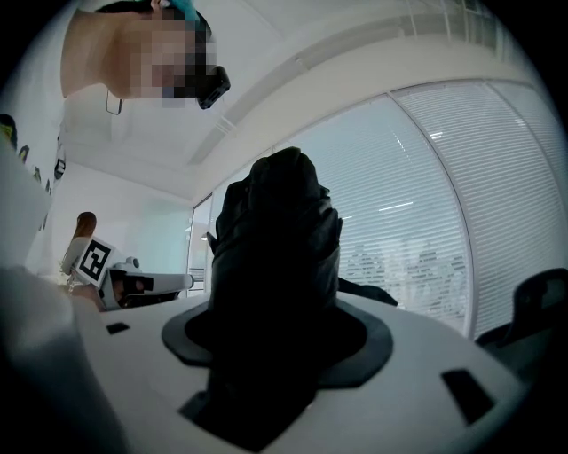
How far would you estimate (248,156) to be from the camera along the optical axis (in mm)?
1449

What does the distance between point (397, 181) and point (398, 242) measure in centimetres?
34.5

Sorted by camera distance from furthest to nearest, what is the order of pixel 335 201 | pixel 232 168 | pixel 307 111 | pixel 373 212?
pixel 232 168 → pixel 307 111 → pixel 335 201 → pixel 373 212

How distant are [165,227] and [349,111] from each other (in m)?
2.975

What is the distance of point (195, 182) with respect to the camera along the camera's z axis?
2.408 meters

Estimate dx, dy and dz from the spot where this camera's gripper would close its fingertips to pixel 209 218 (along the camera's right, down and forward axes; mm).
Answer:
(-1065, -150, 1654)

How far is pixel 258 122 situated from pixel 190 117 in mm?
1117

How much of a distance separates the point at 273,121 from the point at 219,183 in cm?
108.6

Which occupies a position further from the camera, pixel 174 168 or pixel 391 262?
pixel 174 168

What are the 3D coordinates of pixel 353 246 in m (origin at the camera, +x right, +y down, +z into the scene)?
(0.386, 0.121, 0.693)

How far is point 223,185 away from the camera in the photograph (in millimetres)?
1687

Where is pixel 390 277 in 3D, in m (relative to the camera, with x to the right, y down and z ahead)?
(0.537, 0.261, 0.547)

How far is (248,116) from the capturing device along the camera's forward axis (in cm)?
165.2

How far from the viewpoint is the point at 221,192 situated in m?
1.680

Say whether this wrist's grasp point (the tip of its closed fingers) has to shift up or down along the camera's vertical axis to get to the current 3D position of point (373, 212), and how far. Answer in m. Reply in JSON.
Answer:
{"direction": "up", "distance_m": 0.125}

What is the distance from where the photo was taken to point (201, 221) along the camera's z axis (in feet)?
6.619

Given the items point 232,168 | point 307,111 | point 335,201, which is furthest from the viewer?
point 232,168

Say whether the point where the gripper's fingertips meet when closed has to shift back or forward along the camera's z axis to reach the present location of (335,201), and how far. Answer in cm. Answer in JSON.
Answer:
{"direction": "forward", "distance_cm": 70.3}

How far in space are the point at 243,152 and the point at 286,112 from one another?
70.9cm

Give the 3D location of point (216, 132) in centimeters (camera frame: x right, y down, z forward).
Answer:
(-111.1, -153.4, 181.6)

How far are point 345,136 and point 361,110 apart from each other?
1.017ft

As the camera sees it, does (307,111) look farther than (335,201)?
Yes

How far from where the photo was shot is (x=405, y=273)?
1.670 feet

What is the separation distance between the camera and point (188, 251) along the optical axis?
2051 mm

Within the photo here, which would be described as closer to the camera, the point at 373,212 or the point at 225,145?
the point at 373,212

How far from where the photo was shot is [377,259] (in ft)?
1.988

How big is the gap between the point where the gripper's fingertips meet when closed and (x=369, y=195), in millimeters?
802
